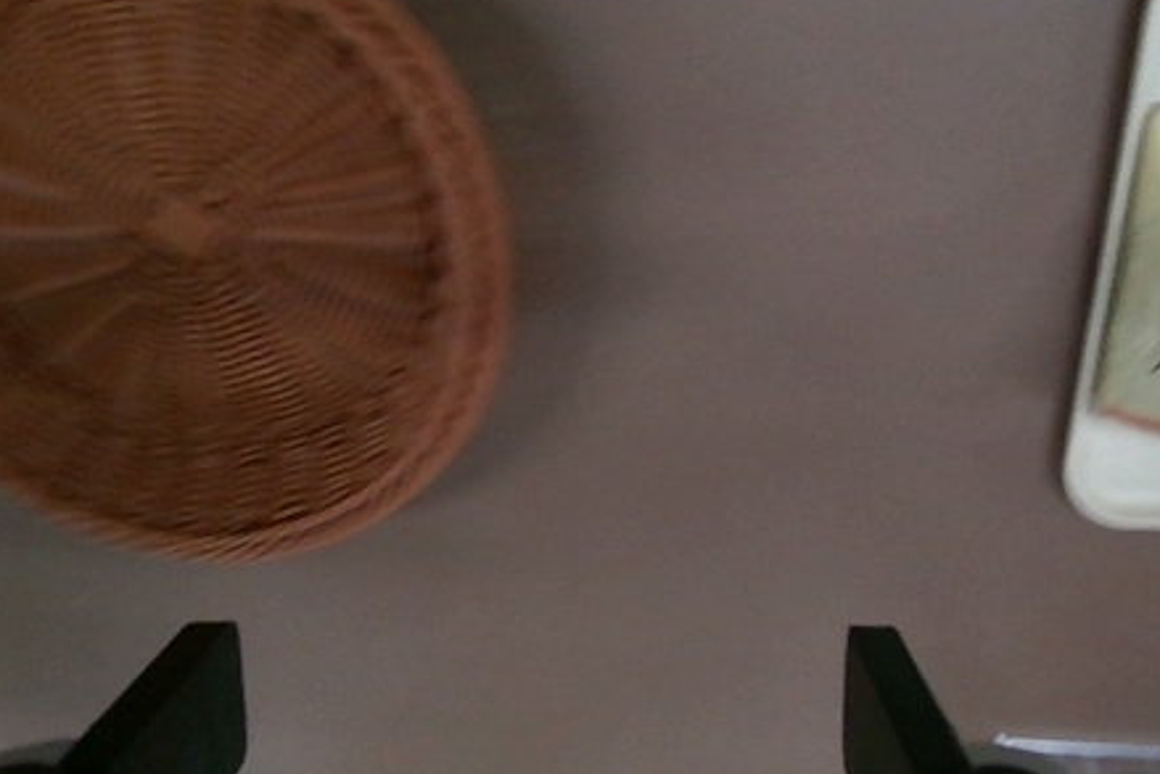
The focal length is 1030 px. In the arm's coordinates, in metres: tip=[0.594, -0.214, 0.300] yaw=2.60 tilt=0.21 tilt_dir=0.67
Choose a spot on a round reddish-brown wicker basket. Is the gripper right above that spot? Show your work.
Round reddish-brown wicker basket: at (146, 207)
Spot straight below the gripper: (647, 188)
Gap right in the image ~ -0.217 m
Gap up in the image ~ -0.007 m
Image right, in the arm's axes = (cos(yaw), sin(yaw)) = (cos(2.60), sin(2.60)) = (-0.857, 0.516)
Image up, in the arm's axes = (-sin(yaw), cos(yaw)) = (-0.516, -0.857)
Move = gap right * image right + gap up * image up = -0.217 * (-0.857, 0.516) + (-0.007) * (-0.516, -0.857) = (0.190, -0.106) m
Goal = tip + move = (0.594, -0.214) + (0.190, -0.106) = (0.784, -0.320) m
Length of the move = sqrt(0.190**2 + (-0.106)**2) = 0.218 m
Lined up (within 0.02 m)? 0.218 >= 0.02, so no
